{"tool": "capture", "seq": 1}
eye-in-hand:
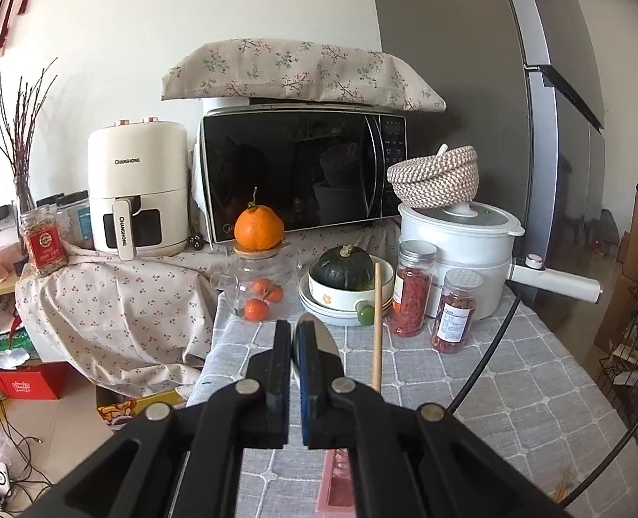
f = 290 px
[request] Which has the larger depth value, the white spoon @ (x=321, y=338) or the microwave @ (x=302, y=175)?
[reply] Measured from the camera, the farther of the white spoon @ (x=321, y=338) and the microwave @ (x=302, y=175) is the microwave.
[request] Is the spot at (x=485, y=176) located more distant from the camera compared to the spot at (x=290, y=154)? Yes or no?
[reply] Yes
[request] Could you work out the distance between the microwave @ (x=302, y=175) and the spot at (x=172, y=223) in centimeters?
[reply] The spot at (x=172, y=223) lies at a distance from the microwave @ (x=302, y=175) of about 28.3 centimetres.
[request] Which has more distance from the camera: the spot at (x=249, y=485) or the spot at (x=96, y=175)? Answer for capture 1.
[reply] Of the two, the spot at (x=96, y=175) and the spot at (x=249, y=485), the farther is the spot at (x=96, y=175).
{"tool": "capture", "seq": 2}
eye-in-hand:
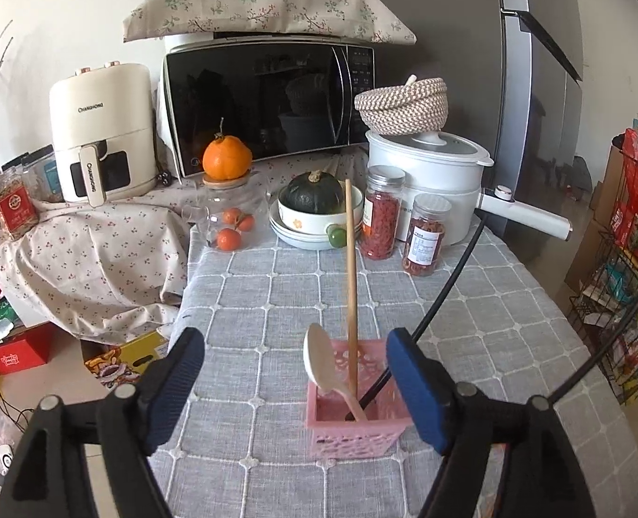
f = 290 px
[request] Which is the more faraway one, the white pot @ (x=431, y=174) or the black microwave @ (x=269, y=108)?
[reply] Seen from the camera, of the white pot @ (x=431, y=174) and the black microwave @ (x=269, y=108) the further one is the black microwave.
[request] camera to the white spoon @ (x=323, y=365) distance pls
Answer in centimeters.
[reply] The distance from the camera to the white spoon @ (x=323, y=365) is 18.4 centimetres.
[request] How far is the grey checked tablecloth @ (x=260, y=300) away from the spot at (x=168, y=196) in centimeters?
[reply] The direct distance between the grey checked tablecloth @ (x=260, y=300) and the spot at (x=168, y=196) works out to 30.0 centimetres.
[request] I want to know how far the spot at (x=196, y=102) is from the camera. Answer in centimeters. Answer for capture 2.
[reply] The estimated depth of the spot at (x=196, y=102) from the camera is 41.1 centimetres.
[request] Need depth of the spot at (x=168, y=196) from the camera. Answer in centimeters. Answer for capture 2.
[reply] The depth of the spot at (x=168, y=196) is 49.9 centimetres.
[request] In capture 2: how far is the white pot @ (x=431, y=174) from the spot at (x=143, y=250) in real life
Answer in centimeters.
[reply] The Euclidean distance from the spot at (x=143, y=250) to the white pot @ (x=431, y=174) measures 53.5 centimetres.
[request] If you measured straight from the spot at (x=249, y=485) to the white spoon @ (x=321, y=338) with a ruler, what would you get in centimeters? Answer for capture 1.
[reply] The distance of the spot at (x=249, y=485) from the white spoon @ (x=321, y=338) is about 22.7 centimetres.
